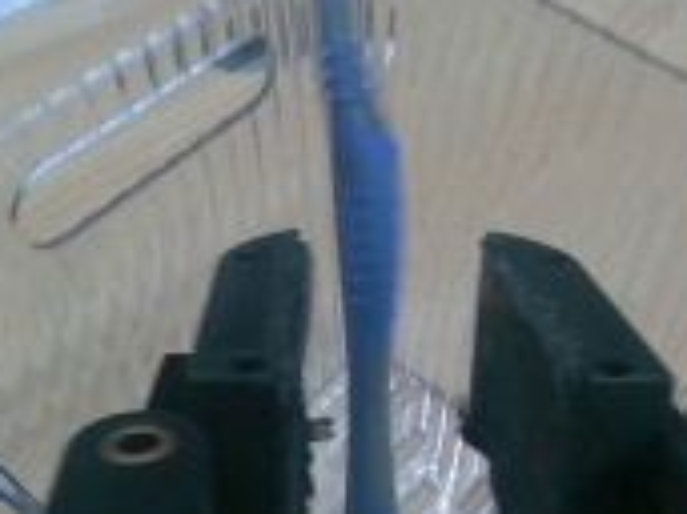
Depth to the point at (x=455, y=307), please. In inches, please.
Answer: Approximately 8.0 in.
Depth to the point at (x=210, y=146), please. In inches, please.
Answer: Approximately 5.8 in.
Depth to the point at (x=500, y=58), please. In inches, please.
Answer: Approximately 6.0 in.
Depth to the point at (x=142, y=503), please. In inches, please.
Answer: Approximately 2.5 in.
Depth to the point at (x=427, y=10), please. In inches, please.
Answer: Approximately 6.1 in.
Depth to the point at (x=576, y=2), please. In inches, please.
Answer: Approximately 13.6 in.
